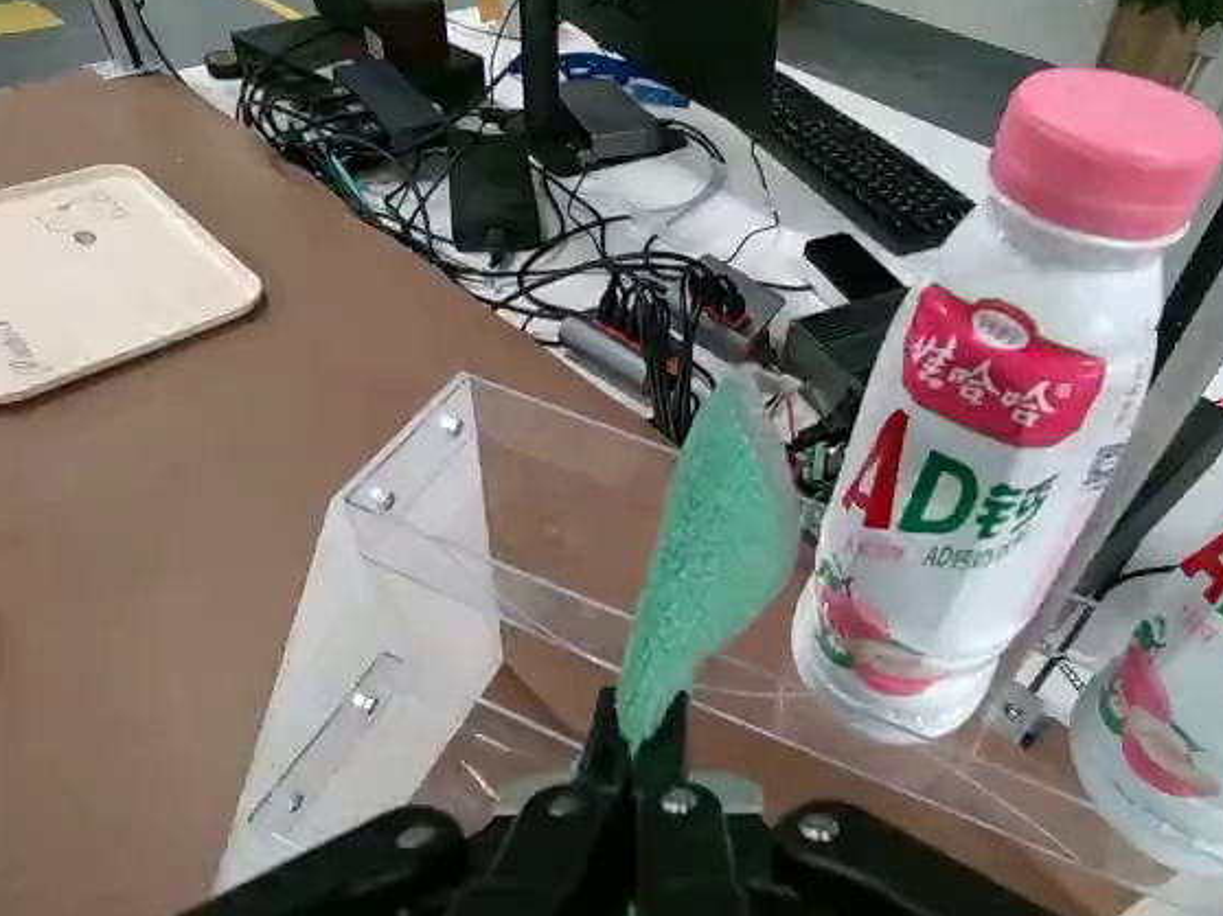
1. Is the cap at pixel (x=1110, y=154) too wide to fit between gripper fingers that open to 0.78 inches? Reply YES or NO.
YES
2. Which is it for the cap at pixel (x=1110, y=154) to reach the black keyboard at pixel (x=855, y=169): farther from the camera, or closer to it?
farther
3. Determine whether the black keyboard at pixel (x=855, y=169) must move left or right to become horizontally centred in the image.
left
